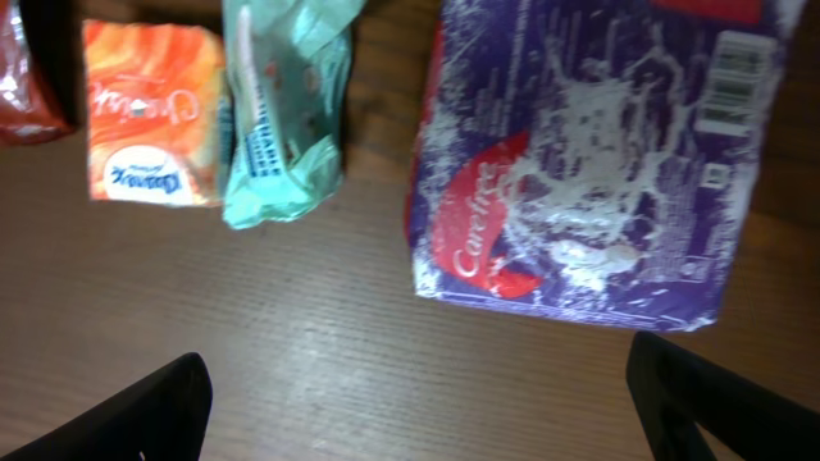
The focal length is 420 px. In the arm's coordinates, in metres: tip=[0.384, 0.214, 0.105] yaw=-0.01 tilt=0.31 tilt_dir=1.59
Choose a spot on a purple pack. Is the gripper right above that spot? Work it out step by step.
Purple pack: pixel (598, 97)
Going straight down, the gripper lands at: (409, 273)
Gap right in the picture ≈ 0.062 m
Gap up in the picture ≈ 0.073 m
Picture right, in the arm's axes = (cos(yaw), sin(yaw)) = (cos(-0.01), sin(-0.01)) = (1.000, -0.010)
Picture up, in the arm's axes = (-sin(yaw), cos(yaw)) = (0.010, 1.000)
Move = gap right × picture right + gap up × picture up = 0.062 × (1.000, -0.010) + 0.073 × (0.010, 1.000) = (0.063, 0.072) m
Goal = tip + move = (0.384, 0.214) + (0.063, 0.072) = (0.447, 0.286) m
Distance to move = √(0.063² + 0.072²) = 0.096 m
Lined up (within 0.02 m)? 0.096 ≥ 0.02, so no
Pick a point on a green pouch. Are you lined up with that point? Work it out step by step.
Green pouch: pixel (288, 50)
Going straight down, the gripper lands at: (409, 273)
Gap right in the picture ≈ -0.047 m
Gap up in the picture ≈ 0.095 m
Picture right, in the arm's axes = (cos(yaw), sin(yaw)) = (cos(-0.01), sin(-0.01)) = (1.000, -0.010)
Picture up, in the arm's axes = (-sin(yaw), cos(yaw)) = (0.010, 1.000)
Move = gap right × picture right + gap up × picture up = -0.047 × (1.000, -0.010) + 0.095 × (0.010, 1.000) = (-0.046, 0.095) m
Goal = tip + move = (0.384, 0.214) + (-0.046, 0.095) = (0.338, 0.309) m
Distance to move = √((-0.046)² + 0.095²) = 0.106 m
Lined up (within 0.02 m)? 0.106 ≥ 0.02, so no
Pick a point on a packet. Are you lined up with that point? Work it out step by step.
Packet: pixel (160, 114)
Going straight down, the gripper lands at: (409, 273)
Gap right in the picture ≈ -0.100 m
Gap up in the picture ≈ 0.071 m
Picture right, in the arm's axes = (cos(yaw), sin(yaw)) = (cos(-0.01), sin(-0.01)) = (1.000, -0.010)
Picture up, in the arm's axes = (-sin(yaw), cos(yaw)) = (0.010, 1.000)
Move = gap right × picture right + gap up × picture up = -0.100 × (1.000, -0.010) + 0.071 × (0.010, 1.000) = (-0.099, 0.072) m
Goal = tip + move = (0.384, 0.214) + (-0.099, 0.072) = (0.285, 0.286) m
Distance to move = √((-0.099)² + 0.072²) = 0.122 m
Lined up (within 0.02 m)? 0.122 ≥ 0.02, so no
